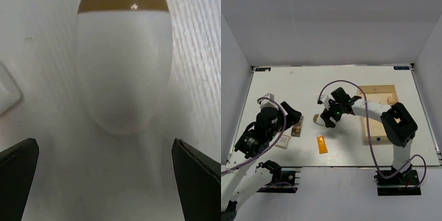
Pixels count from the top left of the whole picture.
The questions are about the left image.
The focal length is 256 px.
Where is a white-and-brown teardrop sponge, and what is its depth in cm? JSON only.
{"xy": [123, 54], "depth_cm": 14.8}
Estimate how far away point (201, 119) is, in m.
0.171
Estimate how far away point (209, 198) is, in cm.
9.4
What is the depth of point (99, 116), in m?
0.170
